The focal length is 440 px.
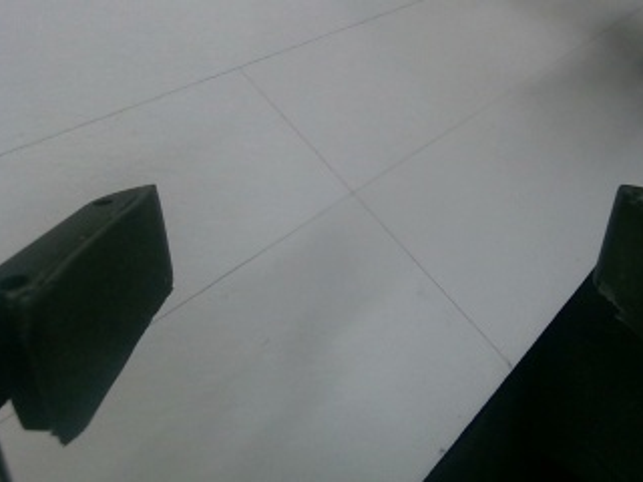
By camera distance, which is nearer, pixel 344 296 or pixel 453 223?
pixel 344 296

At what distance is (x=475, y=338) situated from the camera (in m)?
0.189

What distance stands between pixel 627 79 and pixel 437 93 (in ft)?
0.585

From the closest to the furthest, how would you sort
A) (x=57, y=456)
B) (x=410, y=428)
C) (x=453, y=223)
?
(x=57, y=456), (x=410, y=428), (x=453, y=223)

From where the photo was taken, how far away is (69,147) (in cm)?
19.2

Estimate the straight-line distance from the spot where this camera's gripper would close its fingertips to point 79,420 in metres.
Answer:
0.070

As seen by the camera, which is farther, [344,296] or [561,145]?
[561,145]

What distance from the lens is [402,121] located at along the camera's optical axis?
24.1 cm

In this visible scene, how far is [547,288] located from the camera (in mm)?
210

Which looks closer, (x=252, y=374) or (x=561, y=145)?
(x=252, y=374)

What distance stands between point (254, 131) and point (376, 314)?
0.349 feet

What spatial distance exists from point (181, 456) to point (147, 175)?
0.113m

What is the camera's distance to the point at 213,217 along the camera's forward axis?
19.1 centimetres

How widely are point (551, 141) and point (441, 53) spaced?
90 mm

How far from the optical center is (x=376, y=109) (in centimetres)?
24.1

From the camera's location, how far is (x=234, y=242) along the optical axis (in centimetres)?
18.7

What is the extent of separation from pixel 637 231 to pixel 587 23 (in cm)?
35.8

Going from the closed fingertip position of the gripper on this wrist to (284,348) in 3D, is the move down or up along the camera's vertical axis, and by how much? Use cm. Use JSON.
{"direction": "down", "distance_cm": 4.6}

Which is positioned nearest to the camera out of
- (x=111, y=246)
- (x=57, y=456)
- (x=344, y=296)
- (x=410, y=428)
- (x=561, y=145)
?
(x=111, y=246)

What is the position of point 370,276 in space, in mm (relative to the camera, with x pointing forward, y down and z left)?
(193, 16, -22)

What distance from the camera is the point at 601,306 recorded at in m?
0.211

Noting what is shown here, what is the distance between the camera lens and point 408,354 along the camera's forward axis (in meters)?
0.180

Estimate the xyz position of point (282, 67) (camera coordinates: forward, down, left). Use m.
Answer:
(0.241, -0.095, 0.021)

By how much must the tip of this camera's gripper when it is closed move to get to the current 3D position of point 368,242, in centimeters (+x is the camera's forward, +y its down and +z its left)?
(9.4, 0.5, -0.9)

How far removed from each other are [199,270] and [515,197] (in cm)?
16.9

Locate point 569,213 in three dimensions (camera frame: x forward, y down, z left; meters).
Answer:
(0.237, -0.015, -0.141)

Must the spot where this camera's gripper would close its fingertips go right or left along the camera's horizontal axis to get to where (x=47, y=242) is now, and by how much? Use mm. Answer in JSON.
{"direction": "left", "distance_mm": 54}
